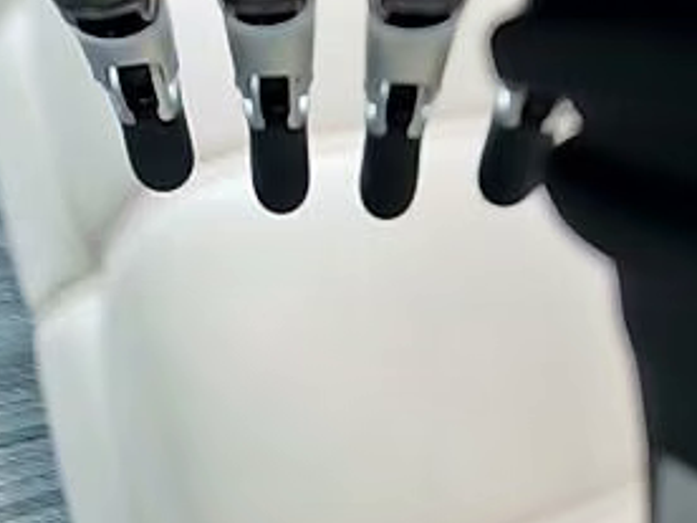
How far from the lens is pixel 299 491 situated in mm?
321

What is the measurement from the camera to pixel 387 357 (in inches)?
12.92

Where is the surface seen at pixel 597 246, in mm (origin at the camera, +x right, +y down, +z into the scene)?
(21, -1, 66)

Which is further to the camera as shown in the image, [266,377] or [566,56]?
[266,377]

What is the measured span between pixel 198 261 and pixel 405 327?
0.094 meters

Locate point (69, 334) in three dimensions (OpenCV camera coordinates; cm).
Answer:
(-18.5, 5.0, 53.8)

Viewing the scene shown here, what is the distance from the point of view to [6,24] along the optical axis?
547 millimetres

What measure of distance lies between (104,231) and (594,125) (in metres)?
0.387

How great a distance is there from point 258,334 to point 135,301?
87 millimetres

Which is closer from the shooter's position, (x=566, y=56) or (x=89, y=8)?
(x=566, y=56)

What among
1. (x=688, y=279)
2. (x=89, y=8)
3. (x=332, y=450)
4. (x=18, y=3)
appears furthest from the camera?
(x=18, y=3)

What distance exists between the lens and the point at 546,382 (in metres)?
0.355

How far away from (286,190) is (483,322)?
0.178 metres

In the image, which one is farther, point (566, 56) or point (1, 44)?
point (1, 44)

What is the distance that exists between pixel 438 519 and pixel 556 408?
0.260 ft

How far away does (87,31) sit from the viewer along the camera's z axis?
0.129m

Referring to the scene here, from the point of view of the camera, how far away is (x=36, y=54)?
491mm

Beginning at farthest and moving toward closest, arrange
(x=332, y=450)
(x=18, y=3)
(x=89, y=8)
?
1. (x=18, y=3)
2. (x=332, y=450)
3. (x=89, y=8)

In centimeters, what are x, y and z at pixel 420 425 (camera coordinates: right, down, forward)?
(3.0, 6.9, 32.5)

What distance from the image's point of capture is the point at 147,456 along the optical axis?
1.310 feet

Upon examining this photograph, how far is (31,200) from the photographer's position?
57.2 cm

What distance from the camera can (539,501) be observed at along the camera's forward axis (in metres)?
0.338

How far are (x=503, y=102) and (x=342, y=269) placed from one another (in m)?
0.209
